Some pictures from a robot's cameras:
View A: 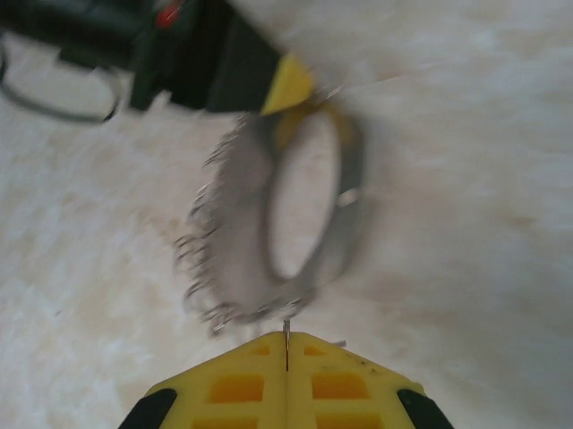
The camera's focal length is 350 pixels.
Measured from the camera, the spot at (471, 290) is 18.9 centimeters away.
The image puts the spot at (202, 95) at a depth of 20.0 centimeters.
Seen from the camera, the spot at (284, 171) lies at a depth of 26.2 centimeters.
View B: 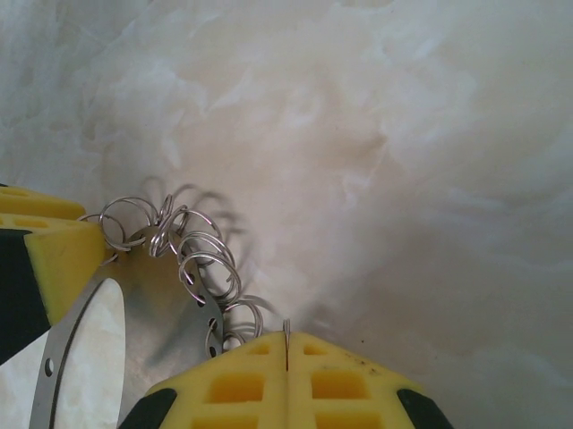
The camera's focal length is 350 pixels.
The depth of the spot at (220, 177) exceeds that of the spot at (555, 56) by 5.1 centimeters.
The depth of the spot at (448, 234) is 9.2 centimeters.
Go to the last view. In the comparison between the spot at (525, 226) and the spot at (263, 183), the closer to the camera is the spot at (525, 226).
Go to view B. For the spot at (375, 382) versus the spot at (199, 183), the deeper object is the spot at (199, 183).
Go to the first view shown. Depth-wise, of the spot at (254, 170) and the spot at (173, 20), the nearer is the spot at (173, 20).
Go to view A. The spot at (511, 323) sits 17.8 centimeters from the camera.
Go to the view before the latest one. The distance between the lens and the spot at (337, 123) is 25.1 centimeters.
